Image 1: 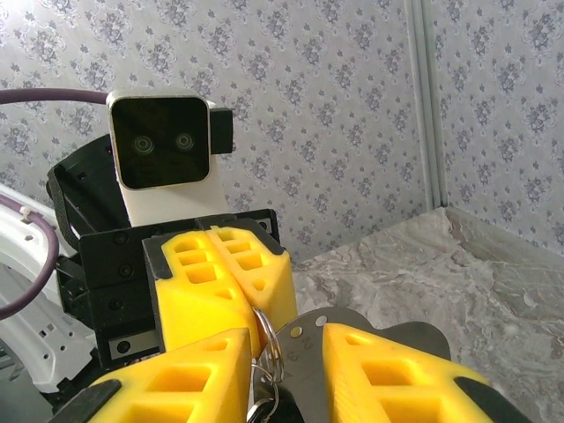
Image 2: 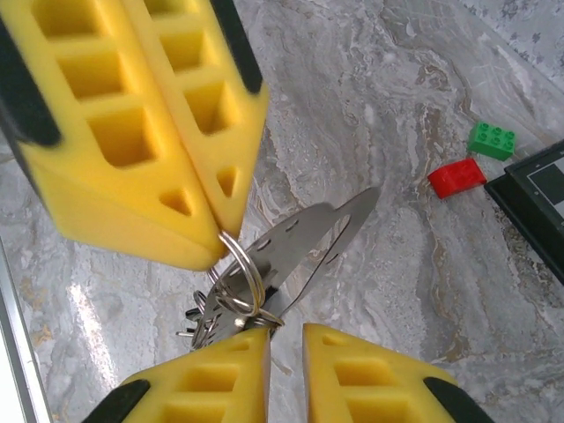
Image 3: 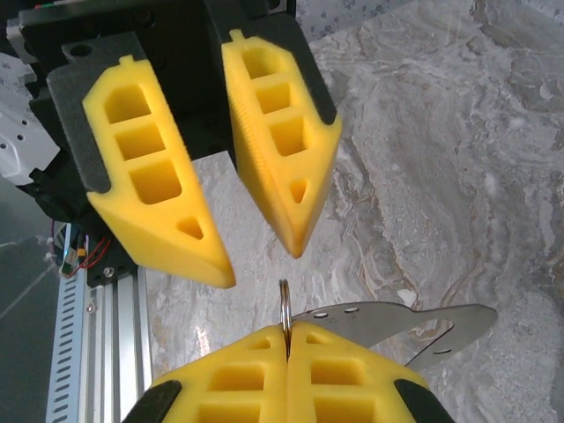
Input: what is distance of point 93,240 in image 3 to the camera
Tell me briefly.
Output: Point 93,240 in image 3 sits 19.4 inches from the camera.
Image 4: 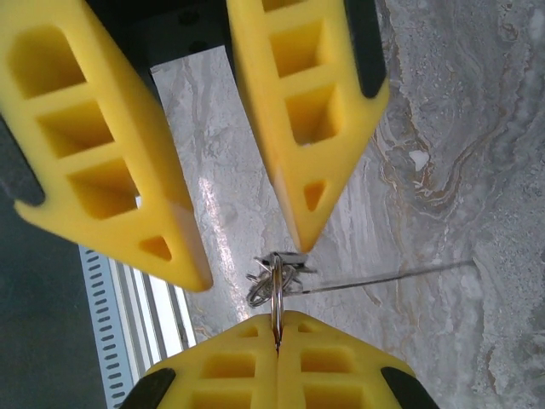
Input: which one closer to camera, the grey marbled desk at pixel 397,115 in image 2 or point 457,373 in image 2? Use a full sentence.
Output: Comparing how far the grey marbled desk at pixel 397,115 in image 2 and point 457,373 in image 2 are from the camera, the nearer is point 457,373 in image 2.
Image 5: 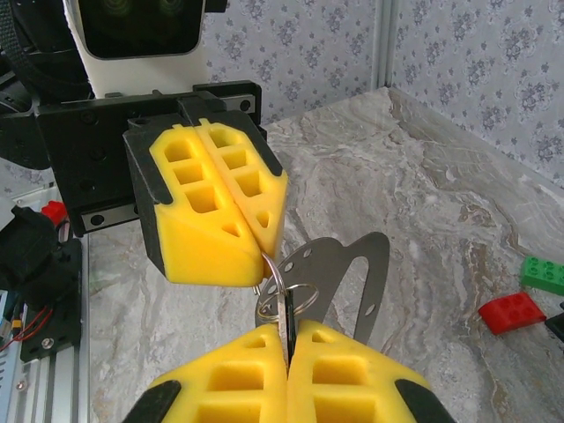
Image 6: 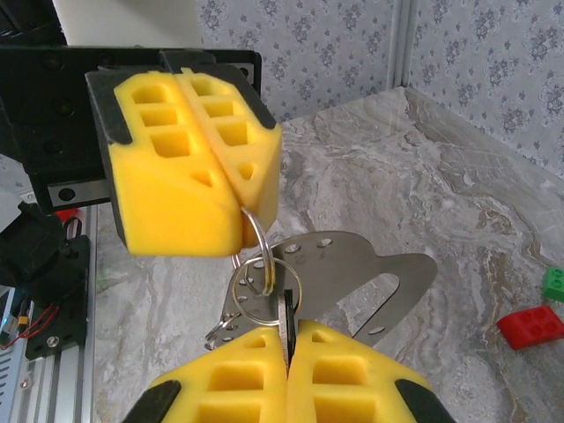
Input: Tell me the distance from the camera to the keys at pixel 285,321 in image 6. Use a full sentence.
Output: Relative to the camera, the keys at pixel 285,321 in image 6 sits at a depth of 3.4 inches.
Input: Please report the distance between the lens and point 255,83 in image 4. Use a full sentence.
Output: By my estimate, point 255,83 in image 4 is 2.5 inches from the camera.
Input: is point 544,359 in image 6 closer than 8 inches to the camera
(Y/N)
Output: N.
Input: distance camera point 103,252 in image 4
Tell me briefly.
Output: Point 103,252 in image 4 is at a depth of 2.5 inches.
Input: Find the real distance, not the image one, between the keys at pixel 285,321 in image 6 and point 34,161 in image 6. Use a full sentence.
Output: Taking depth into account, the keys at pixel 285,321 in image 6 and point 34,161 in image 6 are 4.3 inches apart.
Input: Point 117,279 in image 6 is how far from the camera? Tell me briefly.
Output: The scene depth at point 117,279 in image 6 is 19.9 inches.
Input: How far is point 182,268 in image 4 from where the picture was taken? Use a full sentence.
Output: The camera sees point 182,268 in image 4 at a depth of 2.7 inches.
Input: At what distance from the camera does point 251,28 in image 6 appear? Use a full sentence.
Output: From the lens, point 251,28 in image 6 is about 26.2 inches away.
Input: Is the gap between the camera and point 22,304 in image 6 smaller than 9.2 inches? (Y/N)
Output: N.
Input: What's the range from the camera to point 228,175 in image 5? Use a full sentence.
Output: Measured from the camera, point 228,175 in image 5 is 4.8 inches away.
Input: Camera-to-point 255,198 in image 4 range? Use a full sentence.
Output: Looking through the camera, point 255,198 in image 4 is about 14.9 inches away.
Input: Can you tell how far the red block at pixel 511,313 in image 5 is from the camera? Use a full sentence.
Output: The red block at pixel 511,313 in image 5 appears at a camera distance of 15.1 inches.
